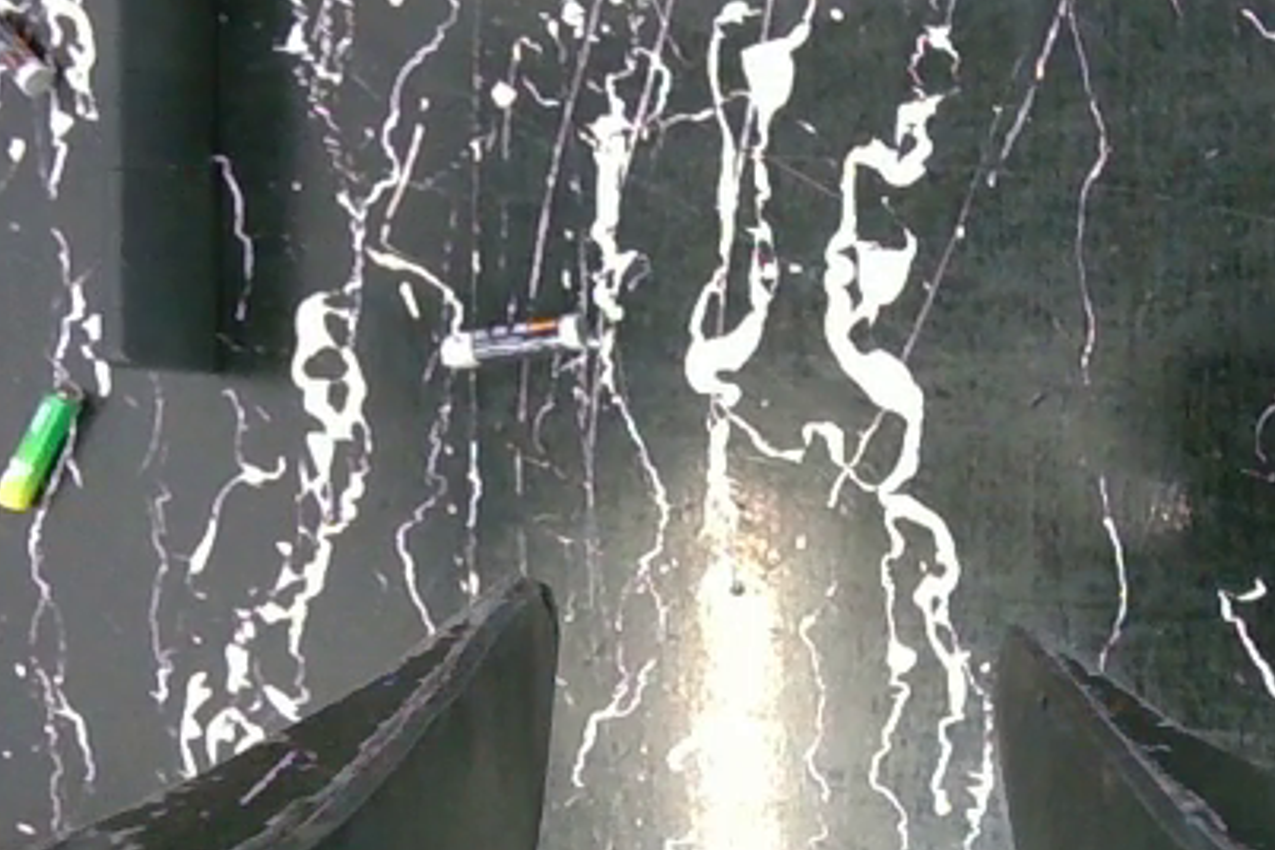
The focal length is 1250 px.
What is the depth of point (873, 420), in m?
0.318
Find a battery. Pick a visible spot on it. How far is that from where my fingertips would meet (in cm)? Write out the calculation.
Where the fingertips would meet: pixel (765, 670), depth ≈ 14.9 cm
Battery: pixel (45, 439), depth ≈ 40.3 cm
Forward = object depth − fingertip depth = 40.3 − 14.9 = 25.4 cm
Right of the fingertips ≈ -23.9 cm
Down from the fingertips ≈ -4.2 cm
Distance = √(forward² + right² + down²) = √(25.4² + (-23.9)² + (-4.2)²) = 35.1 cm
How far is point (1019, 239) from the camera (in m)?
0.305
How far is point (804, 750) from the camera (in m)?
0.327
